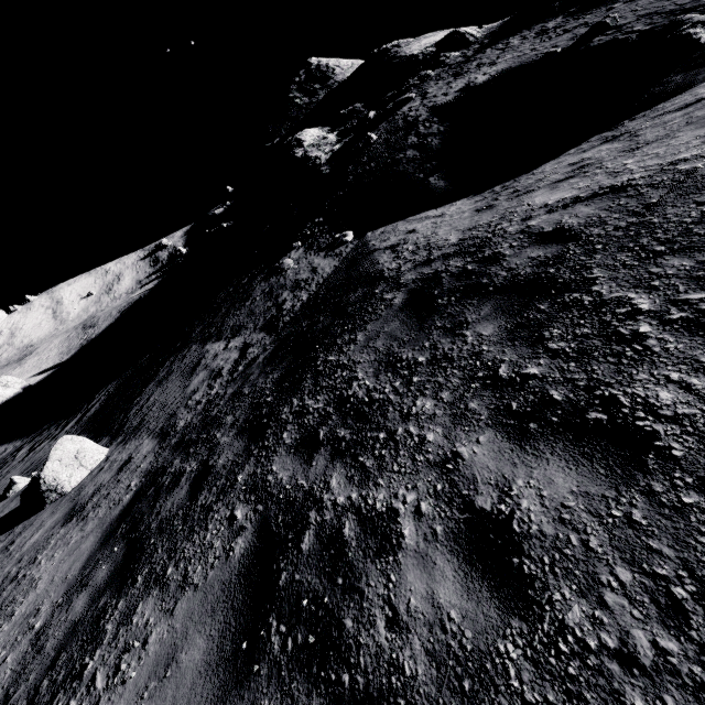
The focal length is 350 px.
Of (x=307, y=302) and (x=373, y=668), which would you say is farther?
(x=307, y=302)

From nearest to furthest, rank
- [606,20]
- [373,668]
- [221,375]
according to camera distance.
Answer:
[373,668]
[221,375]
[606,20]

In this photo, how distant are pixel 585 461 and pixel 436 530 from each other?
108 cm

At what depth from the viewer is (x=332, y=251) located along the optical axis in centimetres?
1352

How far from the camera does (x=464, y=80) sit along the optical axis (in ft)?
62.7

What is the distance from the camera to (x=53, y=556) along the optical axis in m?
5.79

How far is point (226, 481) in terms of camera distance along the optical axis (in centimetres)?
442

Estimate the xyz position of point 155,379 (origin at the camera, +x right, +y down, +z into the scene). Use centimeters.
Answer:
(-731, 100, 1311)

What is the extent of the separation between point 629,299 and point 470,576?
2720mm

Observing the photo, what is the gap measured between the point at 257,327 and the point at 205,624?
9011mm

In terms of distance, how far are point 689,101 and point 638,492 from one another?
889cm

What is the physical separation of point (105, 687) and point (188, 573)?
930mm

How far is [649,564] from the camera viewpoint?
173 centimetres

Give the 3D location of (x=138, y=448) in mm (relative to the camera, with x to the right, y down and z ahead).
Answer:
(-5029, 2262, 8273)

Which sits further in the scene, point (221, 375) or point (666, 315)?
point (221, 375)

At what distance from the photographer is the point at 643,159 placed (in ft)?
17.4

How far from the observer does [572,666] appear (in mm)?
1614

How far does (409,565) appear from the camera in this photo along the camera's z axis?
2.37 m

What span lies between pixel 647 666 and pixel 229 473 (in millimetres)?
4178

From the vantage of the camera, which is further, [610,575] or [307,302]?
[307,302]

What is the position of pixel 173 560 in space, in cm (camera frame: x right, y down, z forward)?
(-191, 221, 375)

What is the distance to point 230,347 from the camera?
10.9 metres

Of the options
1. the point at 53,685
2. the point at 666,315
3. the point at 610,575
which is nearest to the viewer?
the point at 610,575
